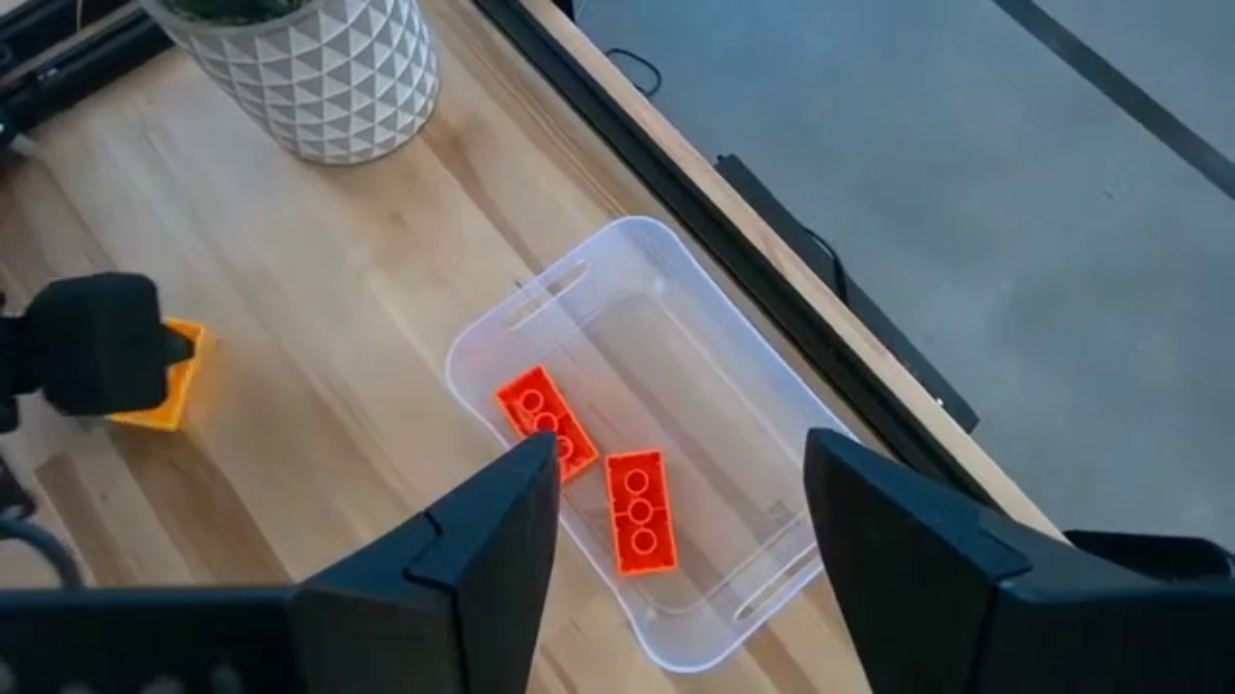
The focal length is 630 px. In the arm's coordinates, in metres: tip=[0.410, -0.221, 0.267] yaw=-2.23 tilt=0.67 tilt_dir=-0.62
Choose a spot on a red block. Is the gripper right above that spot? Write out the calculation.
Red block: at (641, 519)
Spot straight below the gripper: (660, 517)
Gap right in the image: about -0.010 m
Gap up in the image: about 0.000 m
Image right, in the arm's axes = (cos(yaw), sin(yaw)) = (cos(-2.23), sin(-2.23)) = (-0.612, -0.790)
Image up, in the arm's axes = (-sin(yaw), cos(yaw)) = (0.790, -0.612)
Move = gap right * image right + gap up * image up = -0.010 * (-0.612, -0.790) + 0.000 * (0.790, -0.612) = (0.006, 0.008) m
New position = tip + move = (0.410, -0.221) + (0.006, 0.008) = (0.416, -0.213) m
Distance to move = sqrt(0.006^2 + 0.008^2) = 0.010 m
Lined up (within 0.02 m)? 0.010 < 0.02, so yes
